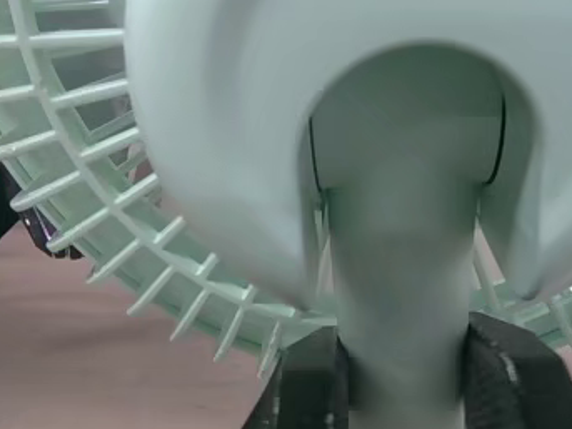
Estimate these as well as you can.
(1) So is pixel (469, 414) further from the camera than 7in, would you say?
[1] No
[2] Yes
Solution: [1]
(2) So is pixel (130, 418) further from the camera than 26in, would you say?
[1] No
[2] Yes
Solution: [1]
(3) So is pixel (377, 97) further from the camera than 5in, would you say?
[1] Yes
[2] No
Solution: [2]
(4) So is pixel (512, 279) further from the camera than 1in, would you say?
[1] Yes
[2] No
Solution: [1]
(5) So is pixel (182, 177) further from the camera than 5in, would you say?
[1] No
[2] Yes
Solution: [1]
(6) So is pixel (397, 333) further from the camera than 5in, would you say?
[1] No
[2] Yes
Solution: [1]
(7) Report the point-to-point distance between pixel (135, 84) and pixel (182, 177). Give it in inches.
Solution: 0.4in
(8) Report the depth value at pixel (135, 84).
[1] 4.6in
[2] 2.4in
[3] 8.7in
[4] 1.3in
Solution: [2]
